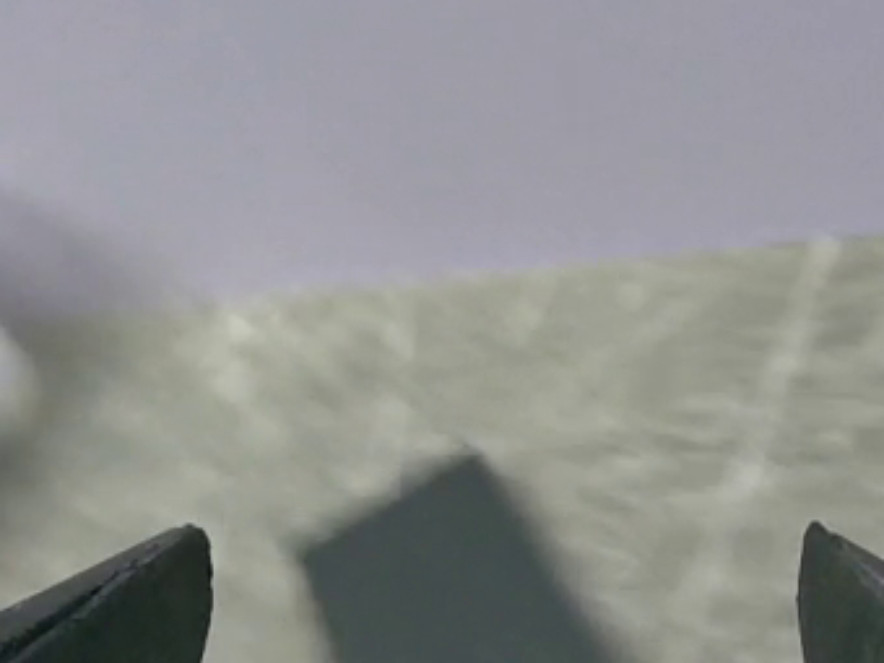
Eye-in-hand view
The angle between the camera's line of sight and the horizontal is 41°.
